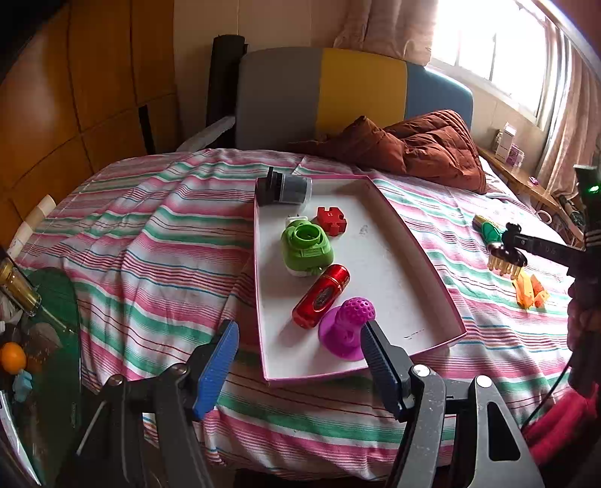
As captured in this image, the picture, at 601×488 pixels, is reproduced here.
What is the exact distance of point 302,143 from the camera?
1.638 feet

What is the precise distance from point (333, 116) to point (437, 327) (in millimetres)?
953

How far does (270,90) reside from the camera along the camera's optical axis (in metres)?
0.811

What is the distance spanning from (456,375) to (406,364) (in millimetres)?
164

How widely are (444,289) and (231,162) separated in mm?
471

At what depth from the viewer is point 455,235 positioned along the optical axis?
1.065ft

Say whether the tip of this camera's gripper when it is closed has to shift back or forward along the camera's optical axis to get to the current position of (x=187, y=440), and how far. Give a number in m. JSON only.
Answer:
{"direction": "back", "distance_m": 0.087}

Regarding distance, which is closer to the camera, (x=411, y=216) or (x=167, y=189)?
(x=411, y=216)

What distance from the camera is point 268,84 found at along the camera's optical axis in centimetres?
79.4

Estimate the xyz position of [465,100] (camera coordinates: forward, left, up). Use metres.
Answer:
(0.669, -0.796, 0.772)

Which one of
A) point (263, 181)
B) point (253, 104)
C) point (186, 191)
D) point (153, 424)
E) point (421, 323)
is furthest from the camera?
point (253, 104)

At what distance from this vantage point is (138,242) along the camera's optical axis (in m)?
0.273

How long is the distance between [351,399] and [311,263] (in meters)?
0.134

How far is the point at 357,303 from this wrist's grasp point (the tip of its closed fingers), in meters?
0.067

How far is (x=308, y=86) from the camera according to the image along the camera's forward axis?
783mm

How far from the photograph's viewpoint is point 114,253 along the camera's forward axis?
0.900 ft

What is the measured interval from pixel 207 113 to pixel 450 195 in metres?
1.176

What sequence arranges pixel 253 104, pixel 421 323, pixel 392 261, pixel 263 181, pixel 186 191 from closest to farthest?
1. pixel 421 323
2. pixel 392 261
3. pixel 263 181
4. pixel 186 191
5. pixel 253 104

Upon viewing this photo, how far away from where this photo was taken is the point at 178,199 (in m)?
0.359

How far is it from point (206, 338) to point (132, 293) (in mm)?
116

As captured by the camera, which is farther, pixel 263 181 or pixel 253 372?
pixel 263 181

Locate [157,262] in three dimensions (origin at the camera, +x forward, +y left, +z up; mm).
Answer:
(266, 187, -1)

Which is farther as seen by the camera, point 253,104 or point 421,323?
point 253,104

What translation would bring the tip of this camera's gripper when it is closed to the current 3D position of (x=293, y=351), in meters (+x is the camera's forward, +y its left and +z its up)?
(0.062, 0.004, -0.044)

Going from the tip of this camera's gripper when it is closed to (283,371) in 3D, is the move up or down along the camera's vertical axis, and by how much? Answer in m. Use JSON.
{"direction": "down", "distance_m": 0.058}

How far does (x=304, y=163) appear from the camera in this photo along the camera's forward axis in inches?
17.82

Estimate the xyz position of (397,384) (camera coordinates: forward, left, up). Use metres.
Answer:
(0.069, -0.036, -0.044)
